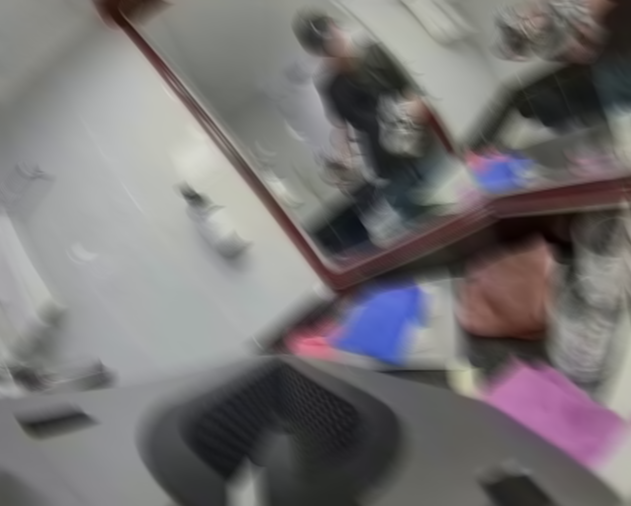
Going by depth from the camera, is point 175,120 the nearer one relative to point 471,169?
No

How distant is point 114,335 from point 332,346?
52.7 centimeters

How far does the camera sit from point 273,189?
49.4 centimeters

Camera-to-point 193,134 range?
43.2 centimeters

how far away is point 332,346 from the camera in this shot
43.4 centimeters

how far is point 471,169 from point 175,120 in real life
64.4 centimeters

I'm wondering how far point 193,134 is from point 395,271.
57.4 centimeters

